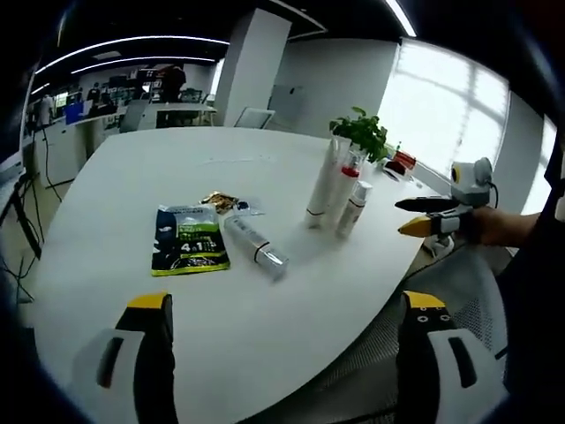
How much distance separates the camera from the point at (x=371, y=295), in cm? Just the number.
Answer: 26.5
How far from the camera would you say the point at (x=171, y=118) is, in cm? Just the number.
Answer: 261.8
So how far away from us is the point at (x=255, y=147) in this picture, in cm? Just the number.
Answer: 77.6
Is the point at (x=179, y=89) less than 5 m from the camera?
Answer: Yes.
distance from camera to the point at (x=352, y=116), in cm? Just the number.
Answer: 244.2
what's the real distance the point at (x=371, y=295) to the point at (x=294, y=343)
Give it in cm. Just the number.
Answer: 15.7
